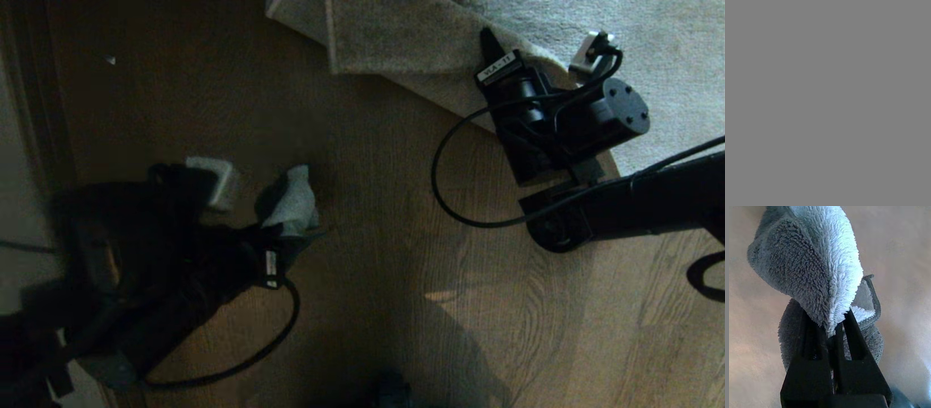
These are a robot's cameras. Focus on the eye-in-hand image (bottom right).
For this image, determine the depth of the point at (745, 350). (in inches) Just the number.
13.3

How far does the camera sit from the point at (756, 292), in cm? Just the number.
28.6

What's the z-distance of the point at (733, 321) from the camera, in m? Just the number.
0.300

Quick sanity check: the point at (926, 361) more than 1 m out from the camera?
nope

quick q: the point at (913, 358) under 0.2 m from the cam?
nope

